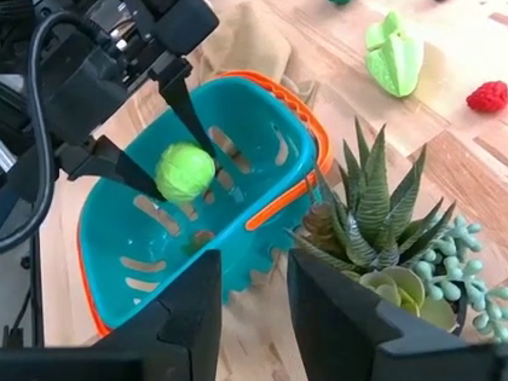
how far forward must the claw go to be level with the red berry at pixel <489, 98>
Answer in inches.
8.2 inches
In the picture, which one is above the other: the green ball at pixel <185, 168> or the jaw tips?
the green ball at pixel <185, 168>
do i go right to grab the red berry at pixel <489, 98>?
yes
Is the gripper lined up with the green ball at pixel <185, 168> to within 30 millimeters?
no
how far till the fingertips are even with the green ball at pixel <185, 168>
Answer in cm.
18.7 centimeters
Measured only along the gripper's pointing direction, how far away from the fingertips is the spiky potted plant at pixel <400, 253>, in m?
0.099 meters
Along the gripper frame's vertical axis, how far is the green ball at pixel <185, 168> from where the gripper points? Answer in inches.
1.1 inches down
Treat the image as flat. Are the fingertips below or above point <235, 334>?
above
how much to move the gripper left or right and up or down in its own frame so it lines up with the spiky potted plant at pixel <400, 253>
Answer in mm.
90 millimeters to the right, 50 millimeters down
